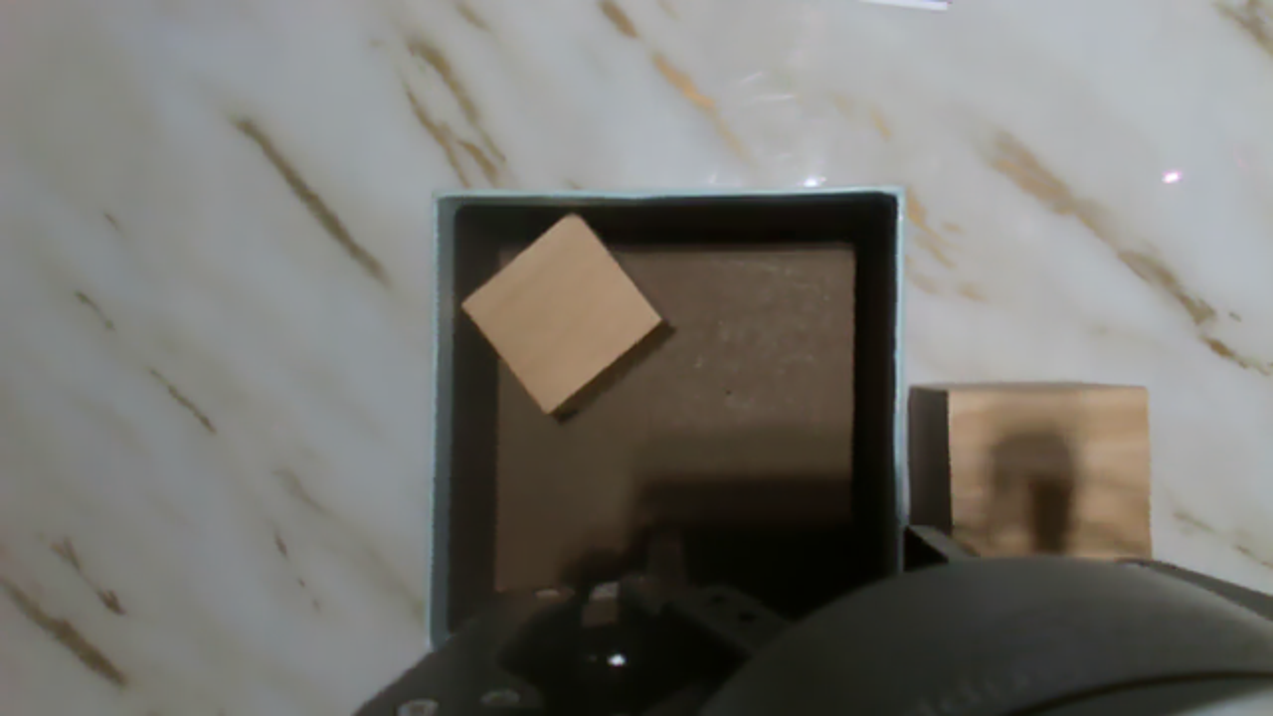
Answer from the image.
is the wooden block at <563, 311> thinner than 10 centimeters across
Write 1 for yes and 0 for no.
1
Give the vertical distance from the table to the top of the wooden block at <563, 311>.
5.6 centimeters.
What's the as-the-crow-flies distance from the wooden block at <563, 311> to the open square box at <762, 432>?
9.5 centimeters.
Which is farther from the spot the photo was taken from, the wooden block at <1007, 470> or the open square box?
The open square box.
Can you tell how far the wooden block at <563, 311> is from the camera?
29.8 centimeters.
